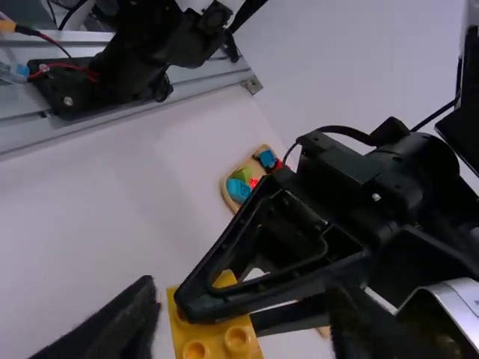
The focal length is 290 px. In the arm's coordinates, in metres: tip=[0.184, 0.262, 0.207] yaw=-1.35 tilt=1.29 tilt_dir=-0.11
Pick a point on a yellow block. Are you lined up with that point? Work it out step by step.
Yellow block: pixel (230, 339)
Where the gripper would land, going straight down: (172, 312)
Offset right in the picture: about 0.022 m
Offset up in the picture: about -0.008 m
Picture right, in the arm's axes = (cos(yaw), sin(yaw)) = (cos(-1.35), sin(-1.35)) = (0.219, -0.976)
Picture up, in the arm's axes = (-sin(yaw), cos(yaw)) = (0.976, 0.219)
Move = offset right * picture right + offset up * picture up = 0.022 * (0.219, -0.976) + (-0.008) * (0.976, 0.219) = (-0.003, -0.023) m
Target = tip + move = (0.184, 0.262) + (-0.003, -0.023) = (0.181, 0.239) m
Length of the move = sqrt((-0.003)^2 + (-0.023)^2) = 0.023 m
Lined up (within 0.02 m)? 0.023 >= 0.02, so no
